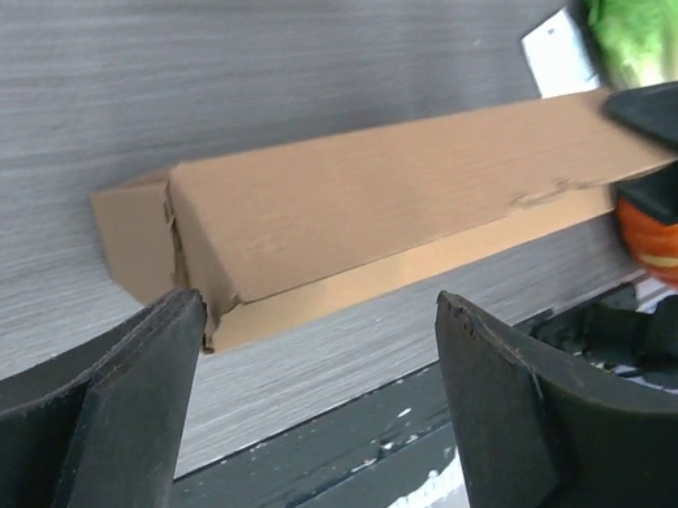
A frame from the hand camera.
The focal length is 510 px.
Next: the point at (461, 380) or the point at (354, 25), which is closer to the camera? the point at (461, 380)
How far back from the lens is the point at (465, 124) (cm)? 23.1 cm
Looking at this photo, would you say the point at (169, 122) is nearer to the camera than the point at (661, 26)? yes
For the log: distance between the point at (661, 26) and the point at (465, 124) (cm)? 46.3 cm
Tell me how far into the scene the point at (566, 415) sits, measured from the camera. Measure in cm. 7.1 cm
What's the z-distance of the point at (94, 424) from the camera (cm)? 7.9 cm
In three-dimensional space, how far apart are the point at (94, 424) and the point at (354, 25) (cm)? 40.6 cm
